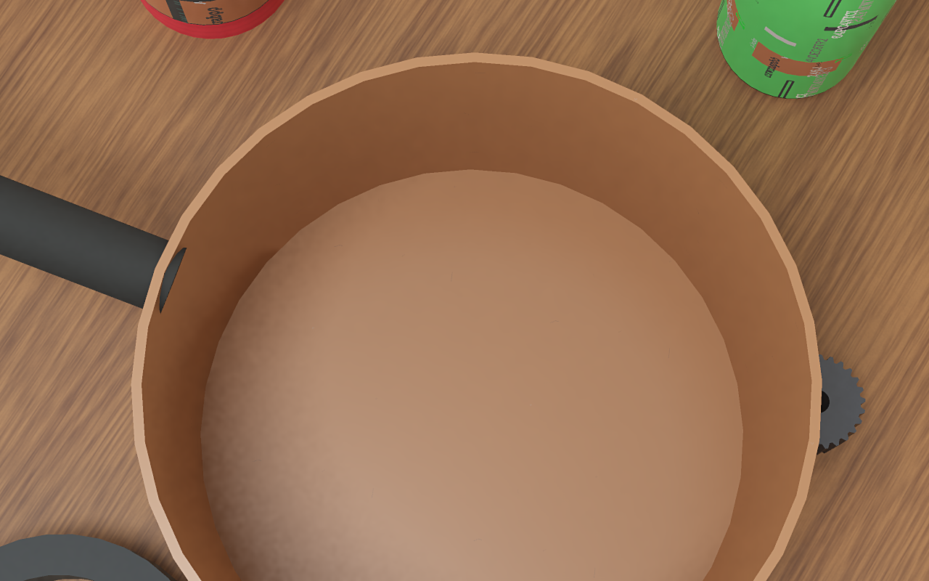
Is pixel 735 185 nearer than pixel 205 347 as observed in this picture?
Yes

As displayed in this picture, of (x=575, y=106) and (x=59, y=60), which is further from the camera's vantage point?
(x=59, y=60)

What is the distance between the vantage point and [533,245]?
0.674 metres

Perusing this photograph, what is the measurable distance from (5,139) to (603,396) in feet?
0.764

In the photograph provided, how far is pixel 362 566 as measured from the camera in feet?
2.135

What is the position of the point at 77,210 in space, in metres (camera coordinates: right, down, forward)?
(-0.114, -0.024, 0.560)

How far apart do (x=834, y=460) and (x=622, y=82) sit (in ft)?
0.508

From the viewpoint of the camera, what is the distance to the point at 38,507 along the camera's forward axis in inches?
25.89

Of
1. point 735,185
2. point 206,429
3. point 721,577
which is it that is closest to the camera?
point 735,185

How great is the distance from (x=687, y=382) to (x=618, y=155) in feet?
0.300

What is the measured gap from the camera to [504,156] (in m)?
0.661

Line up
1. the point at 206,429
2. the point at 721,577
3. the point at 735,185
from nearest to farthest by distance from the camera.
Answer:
1. the point at 735,185
2. the point at 721,577
3. the point at 206,429

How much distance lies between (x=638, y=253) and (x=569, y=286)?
0.090 ft

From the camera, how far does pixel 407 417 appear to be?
66.1cm

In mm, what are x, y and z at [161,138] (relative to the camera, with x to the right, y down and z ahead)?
(-109, -55, 685)

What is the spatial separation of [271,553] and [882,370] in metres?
0.223

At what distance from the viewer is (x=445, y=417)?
0.661m

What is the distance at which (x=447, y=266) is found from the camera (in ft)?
2.204

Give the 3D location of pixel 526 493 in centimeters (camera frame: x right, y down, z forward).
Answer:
(2.1, 7.0, 65.6)

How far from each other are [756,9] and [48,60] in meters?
0.255

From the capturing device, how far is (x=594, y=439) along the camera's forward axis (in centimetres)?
66.0

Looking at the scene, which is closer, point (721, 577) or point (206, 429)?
point (721, 577)

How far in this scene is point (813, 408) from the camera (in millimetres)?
551
